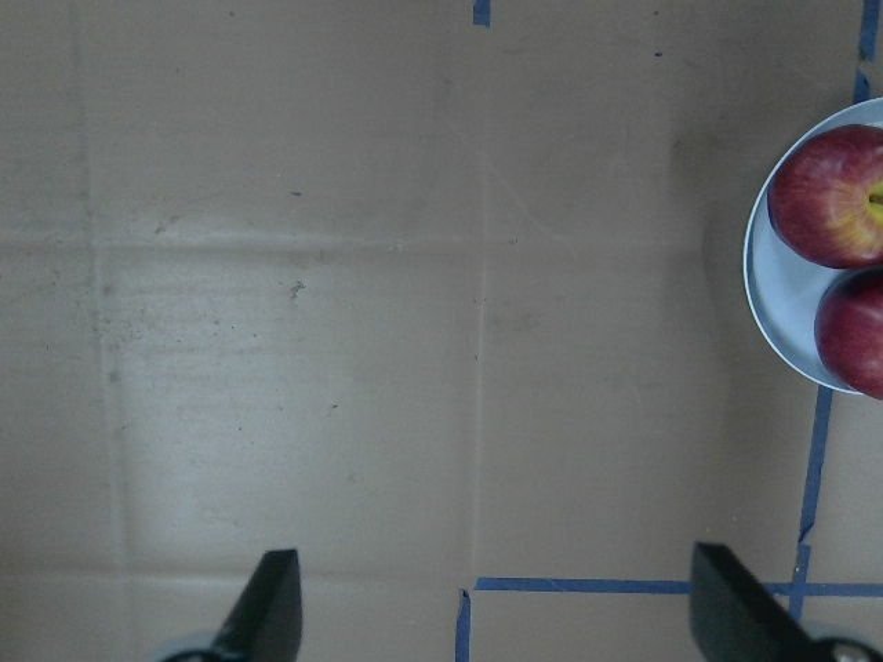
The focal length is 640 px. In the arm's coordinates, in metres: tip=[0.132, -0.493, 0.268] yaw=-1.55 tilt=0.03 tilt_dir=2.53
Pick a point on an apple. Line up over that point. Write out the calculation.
Apple: pixel (825, 189)
Where the gripper would land: (471, 371)
Offset right in the picture ≈ 0.188 m
Offset up in the picture ≈ 0.109 m
Picture right, in the arm's axes = (cos(yaw), sin(yaw)) = (cos(-1.55), sin(-1.55)) = (0.021, -1.000)
Picture up, in the arm's axes = (-sin(yaw), cos(yaw)) = (1.000, 0.021)
Move = offset right * picture right + offset up * picture up = 0.188 * (0.021, -1.000) + 0.109 * (1.000, 0.021) = (0.113, -0.186) m
Target = tip + move = (0.132, -0.493) + (0.113, -0.186) = (0.245, -0.679) m
Distance to move = sqrt(0.113^2 + (-0.186)^2) = 0.218 m
Already lined up (within 0.02 m)? 0.218 >= 0.02, so no
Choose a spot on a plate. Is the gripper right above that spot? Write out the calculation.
Plate: pixel (787, 286)
Where the gripper would land: (471, 371)
Offset right in the picture ≈ 0.203 m
Offset up in the picture ≈ 0.054 m
Picture right, in the arm's axes = (cos(yaw), sin(yaw)) = (cos(-1.55), sin(-1.55)) = (0.021, -1.000)
Picture up, in the arm's axes = (-sin(yaw), cos(yaw)) = (1.000, 0.021)
Move = offset right * picture right + offset up * picture up = 0.203 * (0.021, -1.000) + 0.054 * (1.000, 0.021) = (0.058, -0.202) m
Target = tip + move = (0.132, -0.493) + (0.058, -0.202) = (0.190, -0.695) m
Distance to move = sqrt(0.058^2 + (-0.202)^2) = 0.210 m
Lined up (within 0.02 m)? 0.210 >= 0.02, so no
